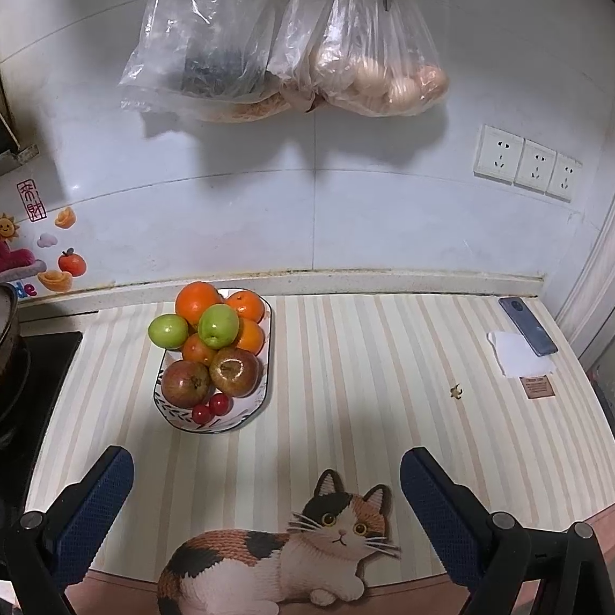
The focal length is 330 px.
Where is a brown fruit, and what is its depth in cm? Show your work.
Location: (185, 381)
Edges: (161, 379), (209, 389)
Apparent size = sqrt((209 - 161)^2 + (389 - 379)^2) = 49 px
Real size: about 6.4 cm
Distance = focal length * real size / apparent size = 330 * 6.4 / 49 = 43.1 cm
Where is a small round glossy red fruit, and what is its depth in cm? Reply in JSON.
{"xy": [218, 403], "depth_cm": 41.8}
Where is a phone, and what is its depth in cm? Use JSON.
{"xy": [522, 316], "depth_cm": 51.9}
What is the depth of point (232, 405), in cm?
43.7
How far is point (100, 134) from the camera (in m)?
0.35
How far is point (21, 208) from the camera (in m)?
0.42
